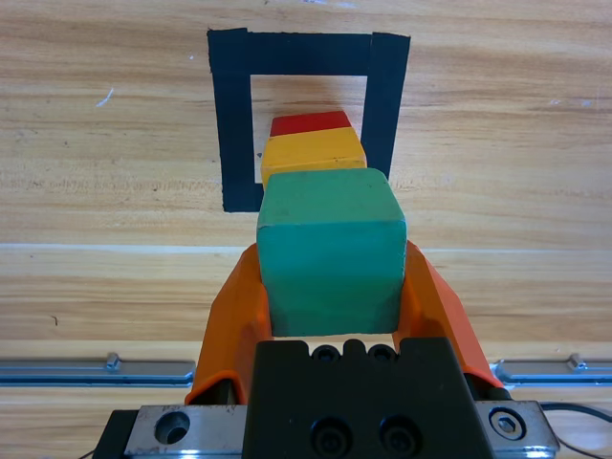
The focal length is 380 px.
Question: Tell me how far into the scene the spot at <371, 96> sits, measured from the camera.
Answer: 205 mm

Question: Find how much deeper the yellow cube at <312, 153> is than the green cube at <330, 251> in this image.
Answer: 41 mm

Question: Which one is farther, camera-wise: the red cube at <310, 122> or the spot at <309, 201>?
Answer: the red cube at <310, 122>

Question: How far back from the lens is the spot at <277, 438>?
Answer: 62 mm

Question: What depth would a depth sensor at the camera report for the spot at <371, 250>?
Answer: 107 mm

